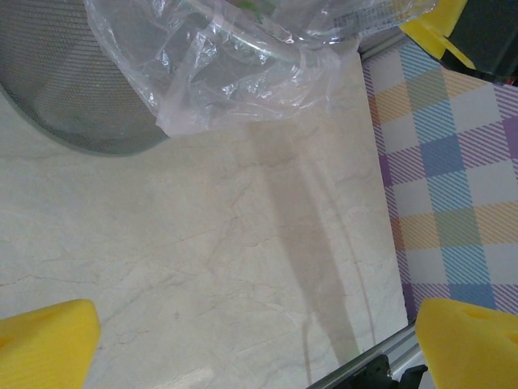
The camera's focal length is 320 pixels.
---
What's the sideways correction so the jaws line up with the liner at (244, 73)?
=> Measured left/right from the fingertips, the liner at (244, 73) sits 0.6 cm to the left.
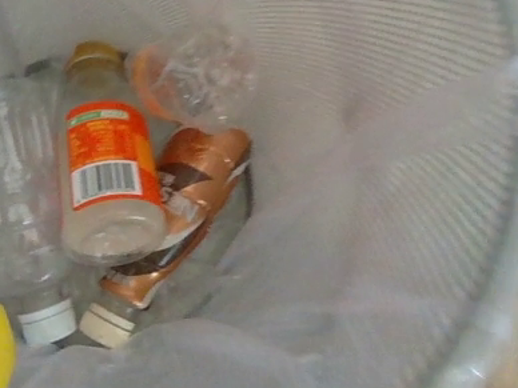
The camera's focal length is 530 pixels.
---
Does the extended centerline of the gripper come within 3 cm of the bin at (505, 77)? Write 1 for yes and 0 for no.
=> 0
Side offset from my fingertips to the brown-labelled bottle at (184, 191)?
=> The lateral shift required before the jaws line up with the brown-labelled bottle at (184, 191) is 5.8 cm to the left.
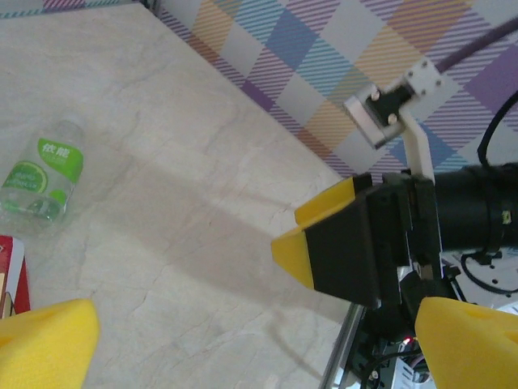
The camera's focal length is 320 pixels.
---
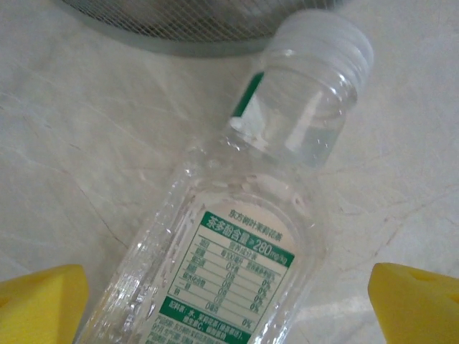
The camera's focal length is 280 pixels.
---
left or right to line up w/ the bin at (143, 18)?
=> The lateral correction needed for the bin at (143, 18) is to the left.
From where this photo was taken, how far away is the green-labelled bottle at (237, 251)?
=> The distance between the lens and the green-labelled bottle at (237, 251) is 13.7 cm.
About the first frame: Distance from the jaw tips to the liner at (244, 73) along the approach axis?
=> Only counting the approach direction, the liner at (244, 73) is forward of the fingertip plane by 10.4 cm.
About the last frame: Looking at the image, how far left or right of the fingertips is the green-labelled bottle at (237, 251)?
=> The left/right displacement of the green-labelled bottle at (237, 251) relative to the tool tip is 0.5 cm to the right.
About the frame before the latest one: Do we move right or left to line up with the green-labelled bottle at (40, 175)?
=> Horizontally, the green-labelled bottle at (40, 175) is offset from the gripper to the left.
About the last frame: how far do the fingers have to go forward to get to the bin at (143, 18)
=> The bin at (143, 18) lies ahead of the gripper tips, along the gripper axis, by 5.8 cm.
